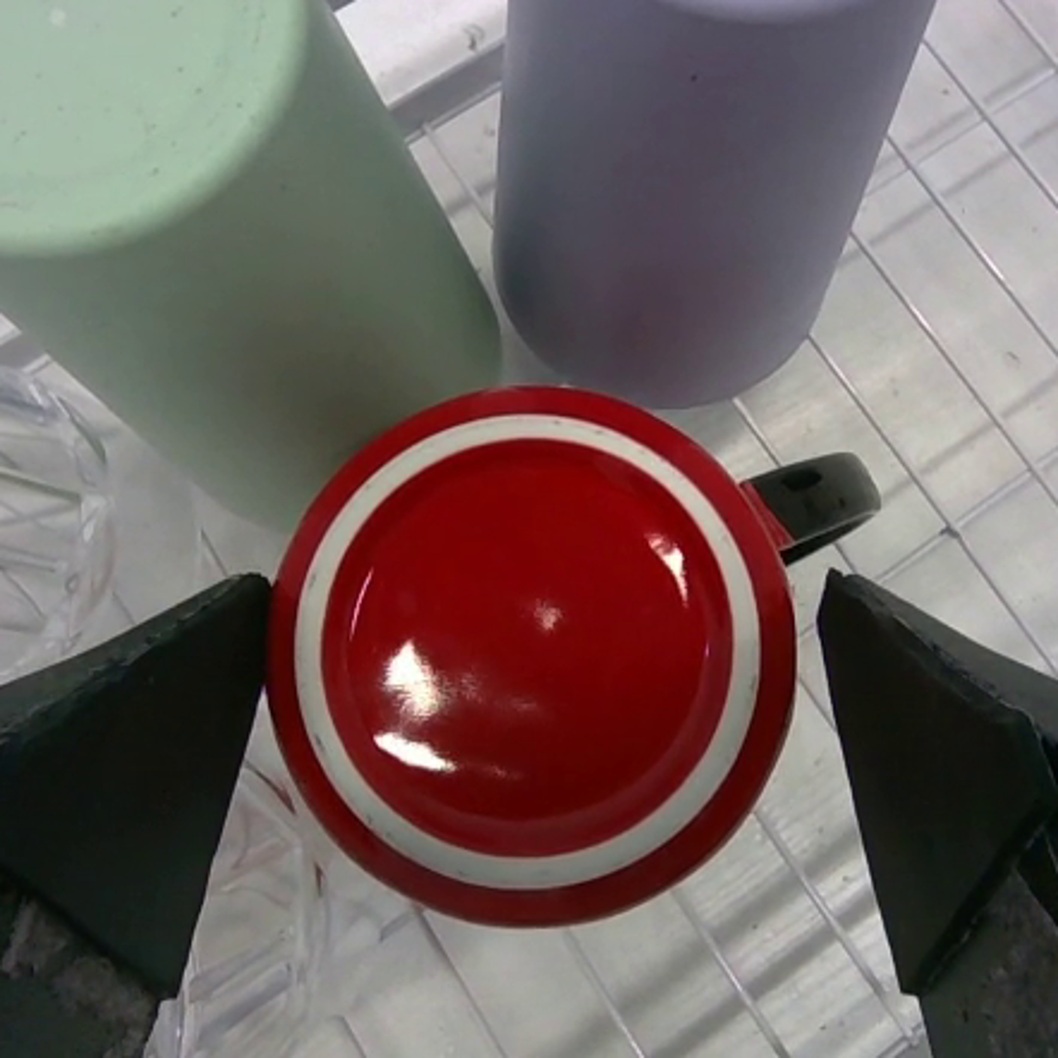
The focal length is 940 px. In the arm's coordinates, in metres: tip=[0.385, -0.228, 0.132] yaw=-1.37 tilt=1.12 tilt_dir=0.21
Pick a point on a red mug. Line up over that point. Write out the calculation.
Red mug: pixel (532, 654)
Going straight down, the gripper lands at: (537, 645)
Error right in the picture ≈ -0.001 m
Error up in the picture ≈ -0.003 m
Picture right, in the arm's axes = (cos(yaw), sin(yaw)) = (cos(-1.37), sin(-1.37)) = (0.199, -0.980)
Picture up, in the arm's axes = (-sin(yaw), cos(yaw)) = (0.980, 0.199)
Move = error right × picture right + error up × picture up = -0.001 × (0.199, -0.980) + (-0.003) × (0.980, 0.199) = (-0.003, 0.000) m
Target = tip + move = (0.385, -0.228) + (-0.003, 0.000) = (0.382, -0.228) m
Distance to move = √((-0.003)² + 0.000²) = 0.003 m
Lined up already (within 0.02 m)? 0.003 < 0.02, so yes
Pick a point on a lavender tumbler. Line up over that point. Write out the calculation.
Lavender tumbler: pixel (719, 149)
Going straight down, the gripper lands at: (537, 645)
Error right in the picture ≈ 0.027 m
Error up in the picture ≈ 0.070 m
Picture right, in the arm's axes = (cos(yaw), sin(yaw)) = (cos(-1.37), sin(-1.37)) = (0.199, -0.980)
Picture up, in the arm's axes = (-sin(yaw), cos(yaw)) = (0.980, 0.199)
Move = error right × picture right + error up × picture up = 0.027 × (0.199, -0.980) + 0.070 × (0.980, 0.199) = (0.074, -0.013) m
Target = tip + move = (0.385, -0.228) + (0.074, -0.013) = (0.459, -0.241) m
Distance to move = √(0.074² + (-0.013)²) = 0.075 m
Lined up already (within 0.02 m)? 0.075 ≥ 0.02, so no
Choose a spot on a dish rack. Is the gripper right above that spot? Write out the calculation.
Dish rack: pixel (1054, 460)
Going straight down, the gripper lands at: (537, 645)
Error right in the picture ≈ 0.148 m
Error up in the picture ≈ 0.068 m
Picture right, in the arm's axes = (cos(yaw), sin(yaw)) = (cos(-1.37), sin(-1.37)) = (0.199, -0.980)
Picture up, in the arm's axes = (-sin(yaw), cos(yaw)) = (0.980, 0.199)
Move = error right × picture right + error up × picture up = 0.148 × (0.199, -0.980) + 0.068 × (0.980, 0.199) = (0.096, -0.132) m
Target = tip + move = (0.385, -0.228) + (0.096, -0.132) = (0.481, -0.360) m
Distance to move = √(0.096² + (-0.132)²) = 0.163 m
Lined up (within 0.02 m)? 0.163 ≥ 0.02, so no
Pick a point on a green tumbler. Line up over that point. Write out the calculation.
Green tumbler: pixel (123, 175)
Going straight down, the gripper lands at: (537, 645)
Error right in the picture ≈ -0.047 m
Error up in the picture ≈ 0.047 m
Picture right, in the arm's axes = (cos(yaw), sin(yaw)) = (cos(-1.37), sin(-1.37)) = (0.199, -0.980)
Picture up, in the arm's axes = (-sin(yaw), cos(yaw)) = (0.980, 0.199)
Move = error right × picture right + error up × picture up = -0.047 × (0.199, -0.980) + 0.047 × (0.980, 0.199) = (0.037, 0.055) m
Target = tip + move = (0.385, -0.228) + (0.037, 0.055) = (0.422, -0.173) m
Distance to move = √(0.037² + 0.055²) = 0.066 m
Lined up already (within 0.02 m)? 0.066 ≥ 0.02, so no
